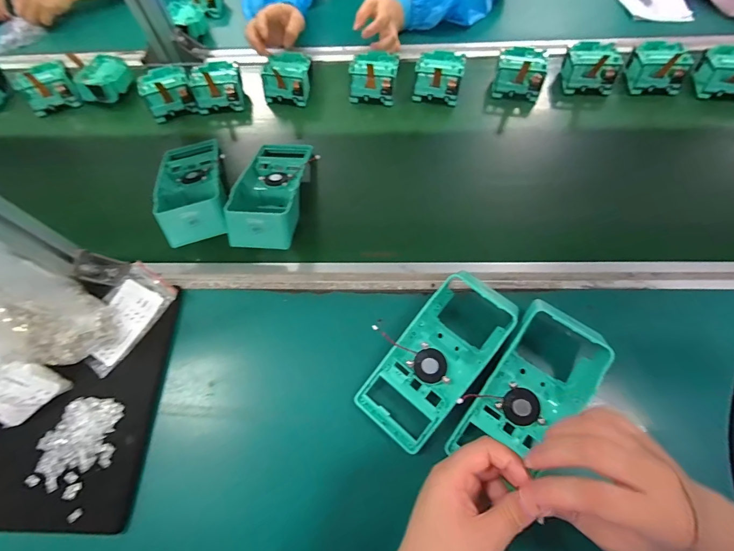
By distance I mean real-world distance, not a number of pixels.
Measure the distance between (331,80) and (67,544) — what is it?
661 mm

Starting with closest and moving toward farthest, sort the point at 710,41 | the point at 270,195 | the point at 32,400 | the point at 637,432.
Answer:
the point at 637,432, the point at 32,400, the point at 270,195, the point at 710,41

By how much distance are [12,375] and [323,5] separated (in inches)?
32.22

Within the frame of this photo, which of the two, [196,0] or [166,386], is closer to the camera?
[166,386]

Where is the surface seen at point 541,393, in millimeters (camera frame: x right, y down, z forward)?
(177, 120, 347)

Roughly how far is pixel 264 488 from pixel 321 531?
72 mm

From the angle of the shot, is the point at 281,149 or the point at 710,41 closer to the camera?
the point at 281,149

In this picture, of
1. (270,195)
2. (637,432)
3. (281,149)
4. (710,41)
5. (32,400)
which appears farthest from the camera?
(710,41)

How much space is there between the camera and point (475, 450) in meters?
0.234

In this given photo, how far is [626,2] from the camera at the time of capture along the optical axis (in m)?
0.654

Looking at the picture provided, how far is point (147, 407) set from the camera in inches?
14.50

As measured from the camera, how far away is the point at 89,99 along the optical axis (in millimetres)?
598

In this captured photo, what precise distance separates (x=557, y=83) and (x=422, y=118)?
0.236 m

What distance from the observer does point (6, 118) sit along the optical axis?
58.9 cm

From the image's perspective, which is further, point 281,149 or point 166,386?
point 281,149

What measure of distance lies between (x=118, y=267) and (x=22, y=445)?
215 mm

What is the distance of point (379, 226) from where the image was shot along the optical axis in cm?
71.8

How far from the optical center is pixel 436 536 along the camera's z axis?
0.214m

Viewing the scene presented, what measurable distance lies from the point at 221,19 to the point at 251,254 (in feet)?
1.822

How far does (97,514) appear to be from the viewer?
33.0 cm

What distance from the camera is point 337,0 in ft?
2.458

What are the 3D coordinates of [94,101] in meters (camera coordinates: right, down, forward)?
(-0.480, -0.305, 0.602)

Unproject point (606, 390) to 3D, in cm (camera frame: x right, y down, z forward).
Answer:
(29.6, 14.2, 42.2)
